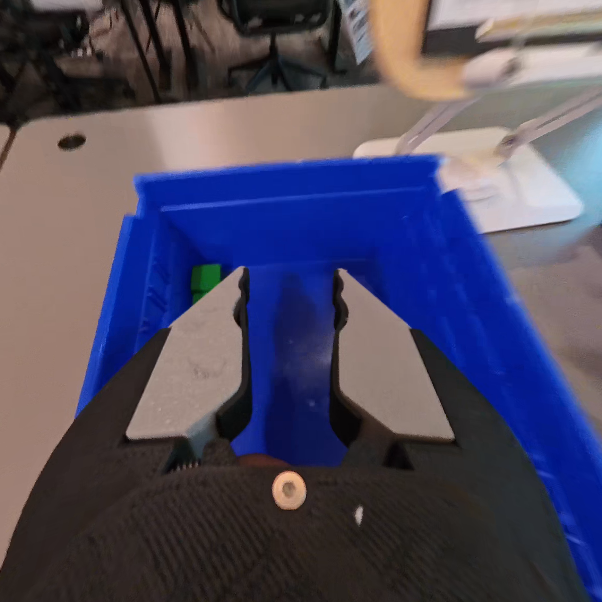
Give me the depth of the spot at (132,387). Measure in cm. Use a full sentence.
The depth of the spot at (132,387) is 7.2 cm.
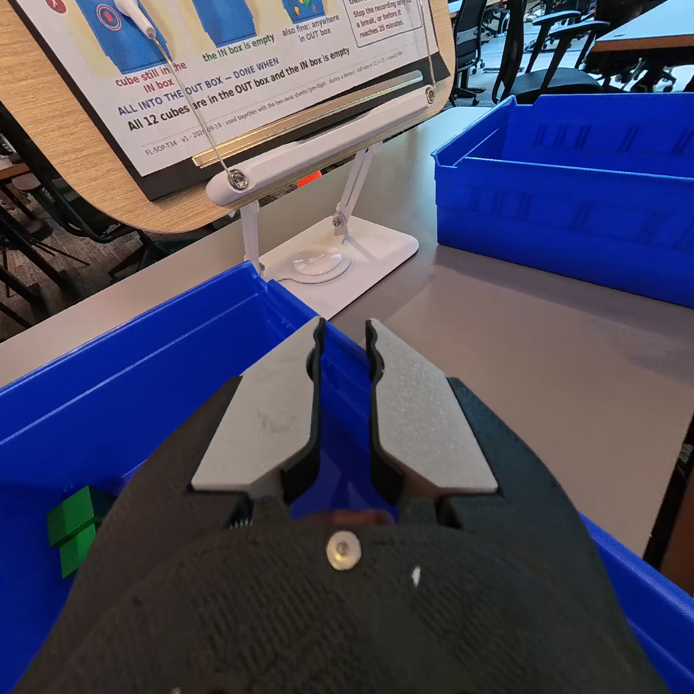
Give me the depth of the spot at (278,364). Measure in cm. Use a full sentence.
The depth of the spot at (278,364) is 9.9 cm.
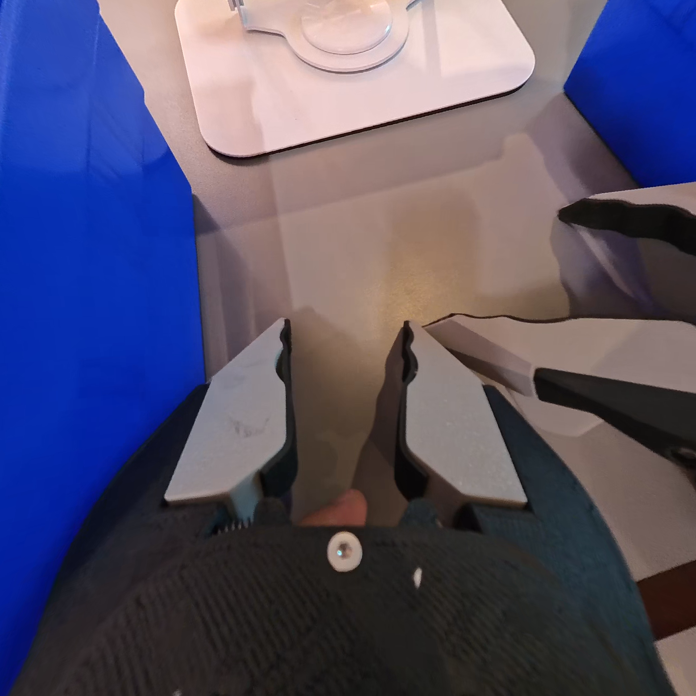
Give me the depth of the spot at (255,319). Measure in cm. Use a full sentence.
The depth of the spot at (255,319) is 15.8 cm.
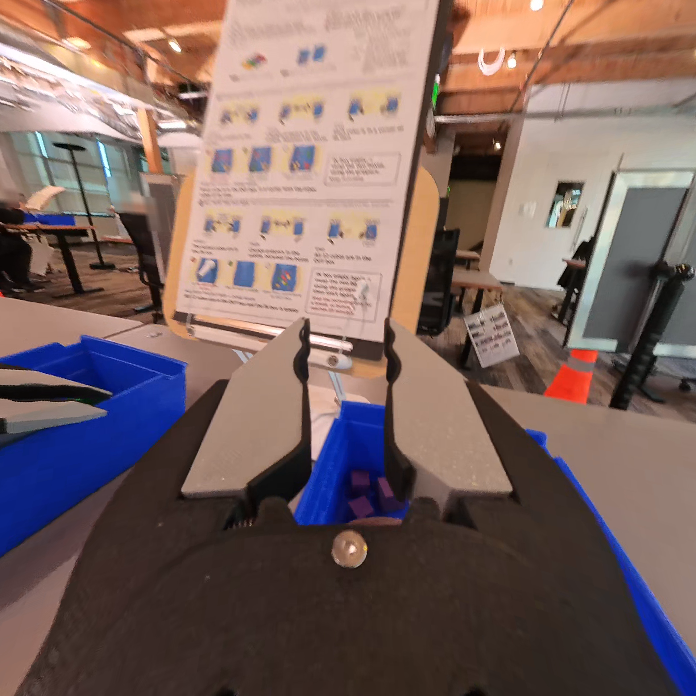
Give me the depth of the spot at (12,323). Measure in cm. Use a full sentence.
The depth of the spot at (12,323) is 73.4 cm.
